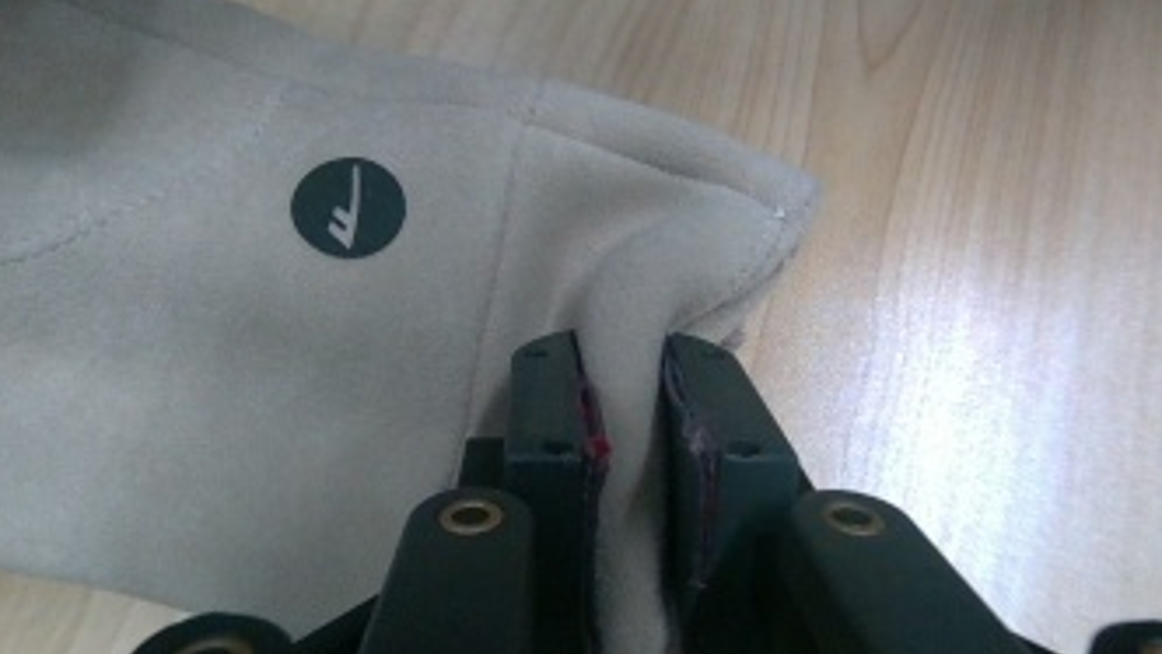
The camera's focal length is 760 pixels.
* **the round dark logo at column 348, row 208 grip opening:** 2.0 centimeters.
